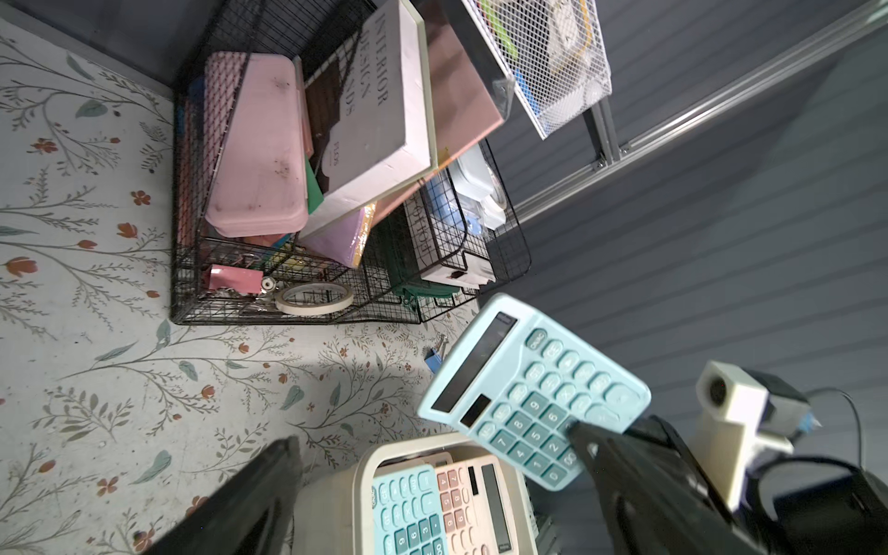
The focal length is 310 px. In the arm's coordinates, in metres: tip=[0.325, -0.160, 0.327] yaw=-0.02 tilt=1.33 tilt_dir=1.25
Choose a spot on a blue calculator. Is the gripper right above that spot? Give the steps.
Blue calculator: pixel (522, 380)
Going straight down, the gripper lands at: (145, 524)
Gap right in the picture ~ 0.123 m
Gap up in the picture ~ 0.071 m
Picture right, in the arm's axes = (cos(yaw), sin(yaw)) = (cos(-0.02), sin(-0.02)) = (1.000, -0.020)
Picture up, in the arm's axes = (-sin(yaw), cos(yaw)) = (0.020, 1.000)
Move = gap right * picture right + gap up * picture up = 0.123 * (1.000, -0.020) + 0.071 * (0.020, 1.000) = (0.124, 0.069) m
Goal = tip + move = (0.325, -0.160) + (0.124, 0.069) = (0.449, -0.091) m
Length of the move = sqrt(0.124**2 + 0.069**2) = 0.142 m
Lined up (within 0.02 m)? 0.142 >= 0.02, so no
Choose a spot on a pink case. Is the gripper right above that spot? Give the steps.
Pink case: pixel (257, 193)
Going straight down, the gripper lands at: (145, 524)
Gap right in the picture ~ -0.063 m, after correcting for the viewing angle (in raw pixels, the point is right of the landing spot)
Gap up in the picture ~ 0.232 m
Picture right, in the arm's axes = (cos(yaw), sin(yaw)) = (cos(-0.02), sin(-0.02)) = (1.000, -0.020)
Picture up, in the arm's axes = (-sin(yaw), cos(yaw)) = (0.020, 1.000)
Move = gap right * picture right + gap up * picture up = -0.063 * (1.000, -0.020) + 0.232 * (0.020, 1.000) = (-0.058, 0.233) m
Goal = tip + move = (0.325, -0.160) + (-0.058, 0.233) = (0.267, 0.073) m
Length of the move = sqrt((-0.058)**2 + 0.233**2) = 0.240 m
Lined up (within 0.02 m)? 0.240 >= 0.02, so no
